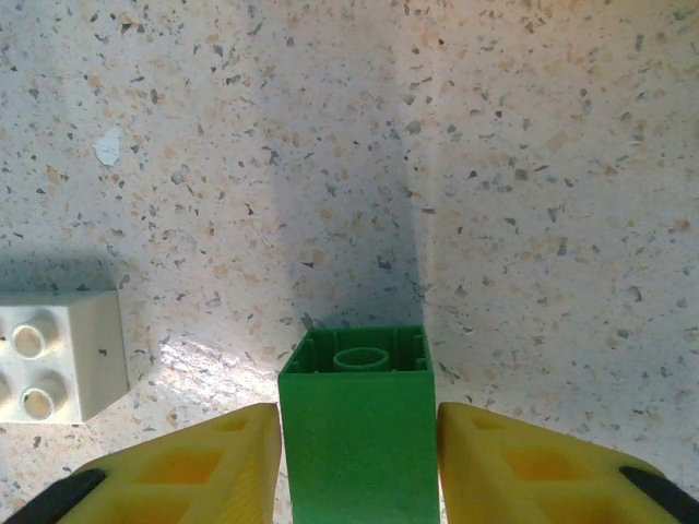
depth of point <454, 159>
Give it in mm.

107 mm.

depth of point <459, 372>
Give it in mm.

115 mm.

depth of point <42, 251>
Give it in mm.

124 mm.

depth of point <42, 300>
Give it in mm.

110 mm.

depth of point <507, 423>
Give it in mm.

78 mm.

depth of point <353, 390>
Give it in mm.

85 mm.

